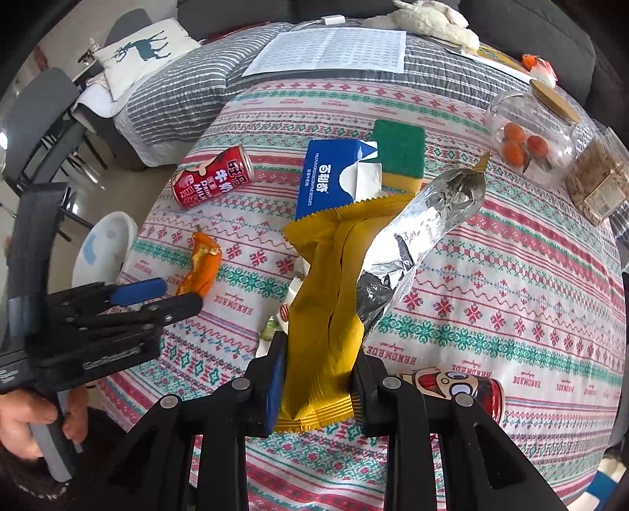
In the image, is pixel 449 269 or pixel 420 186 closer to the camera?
pixel 449 269

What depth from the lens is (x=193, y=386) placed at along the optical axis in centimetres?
18.2

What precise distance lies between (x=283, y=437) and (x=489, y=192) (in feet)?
1.035

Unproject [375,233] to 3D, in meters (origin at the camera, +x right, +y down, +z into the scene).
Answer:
(0.026, -0.019, 0.104)

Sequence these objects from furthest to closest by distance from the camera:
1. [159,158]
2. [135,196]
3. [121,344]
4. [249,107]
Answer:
[135,196] → [159,158] → [249,107] → [121,344]

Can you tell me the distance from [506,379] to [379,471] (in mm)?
131

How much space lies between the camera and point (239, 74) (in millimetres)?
351

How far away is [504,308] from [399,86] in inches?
13.91

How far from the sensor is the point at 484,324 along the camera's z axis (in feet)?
0.549

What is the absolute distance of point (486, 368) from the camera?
153mm

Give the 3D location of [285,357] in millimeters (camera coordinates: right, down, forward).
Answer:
(-13, 35, 101)

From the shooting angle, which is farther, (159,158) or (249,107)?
(159,158)

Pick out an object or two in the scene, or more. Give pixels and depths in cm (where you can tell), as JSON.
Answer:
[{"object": "torn yellow snack wrapper", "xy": [326, 299], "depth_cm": 10.3}, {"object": "green-yellow sponge", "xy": [399, 153], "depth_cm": 20.8}, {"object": "nut container", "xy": [598, 181]}]

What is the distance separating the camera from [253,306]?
20.3cm

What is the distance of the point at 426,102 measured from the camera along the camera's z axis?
26.7 cm

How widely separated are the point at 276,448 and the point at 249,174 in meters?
0.253

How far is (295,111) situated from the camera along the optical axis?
11.65 inches

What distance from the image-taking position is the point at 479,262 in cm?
18.6
